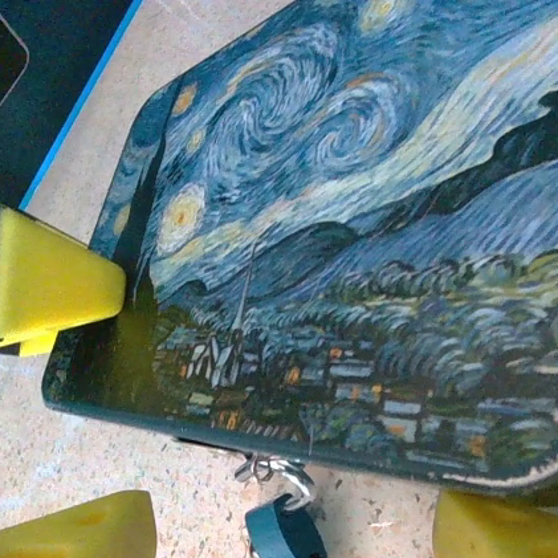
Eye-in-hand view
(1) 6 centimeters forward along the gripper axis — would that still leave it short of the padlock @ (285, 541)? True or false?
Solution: False.
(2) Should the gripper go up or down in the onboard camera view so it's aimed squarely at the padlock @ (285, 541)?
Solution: down
